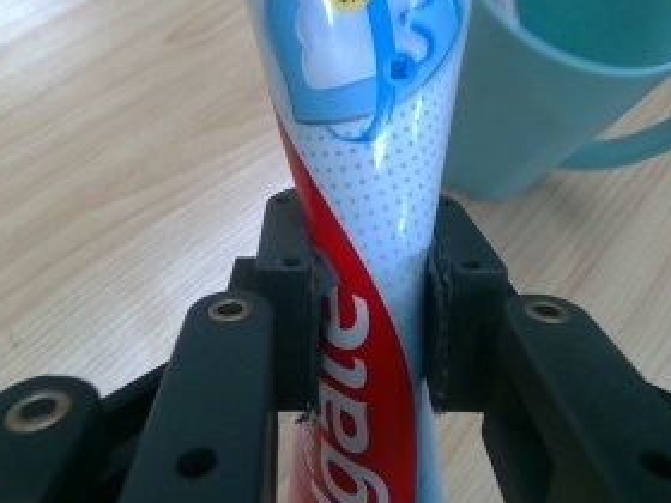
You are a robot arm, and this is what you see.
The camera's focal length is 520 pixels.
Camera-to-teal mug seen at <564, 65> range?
Approximately 159 millimetres
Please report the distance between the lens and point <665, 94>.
Approximately 305 millimetres
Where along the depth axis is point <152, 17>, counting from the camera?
Approximately 268 millimetres
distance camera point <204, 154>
Approximately 242 millimetres
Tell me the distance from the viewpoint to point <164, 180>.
Approximately 234 millimetres
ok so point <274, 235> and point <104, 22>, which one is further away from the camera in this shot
Point <104, 22>
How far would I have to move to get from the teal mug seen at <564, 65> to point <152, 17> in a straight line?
Approximately 210 millimetres
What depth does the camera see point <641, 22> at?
Approximately 204 millimetres
